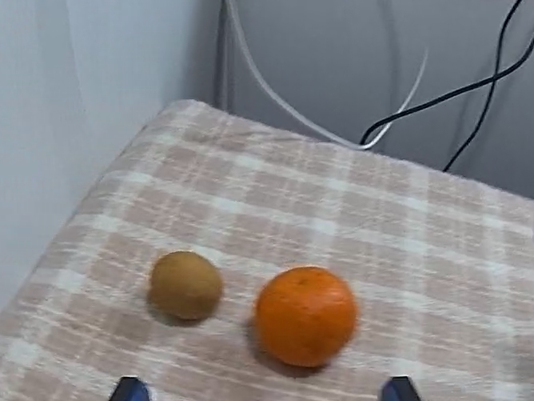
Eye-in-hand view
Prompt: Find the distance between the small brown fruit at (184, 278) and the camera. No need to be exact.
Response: approx. 18 cm

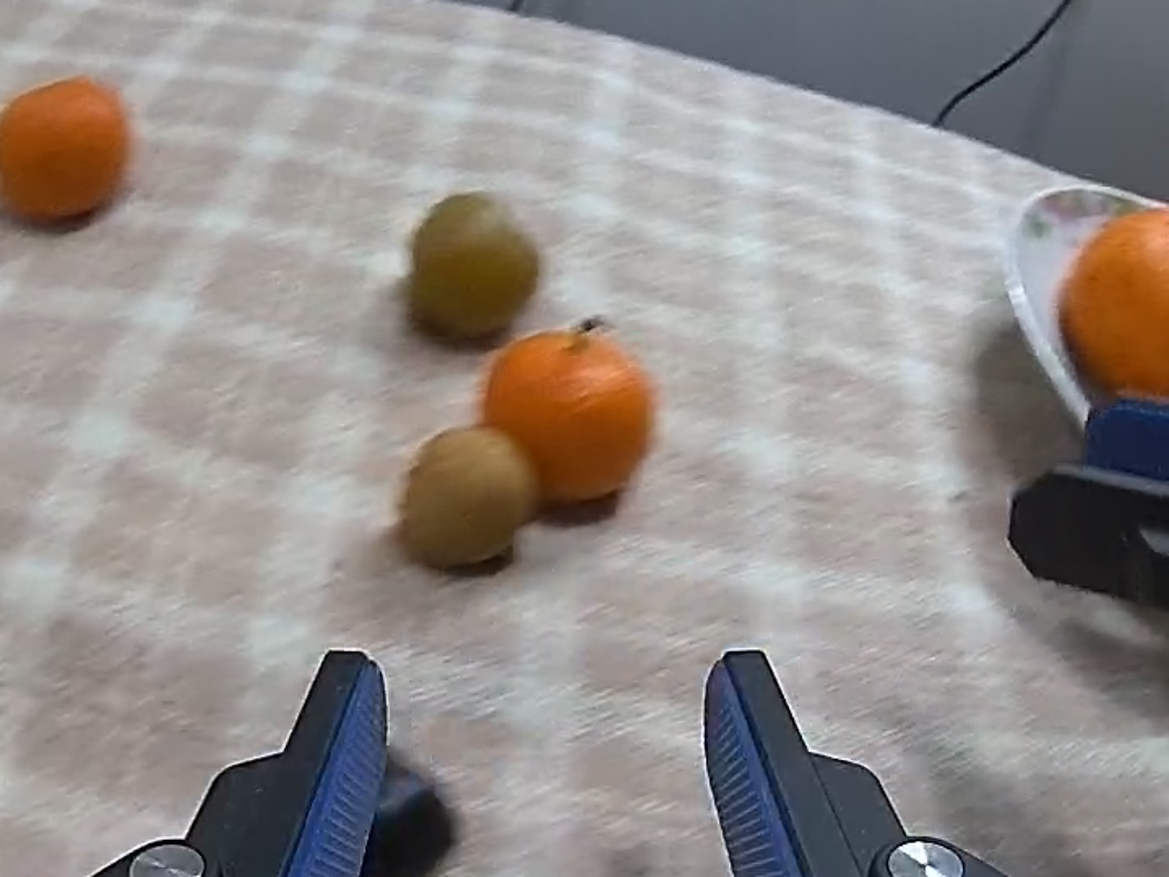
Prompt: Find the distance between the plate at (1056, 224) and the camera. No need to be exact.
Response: approx. 29 cm

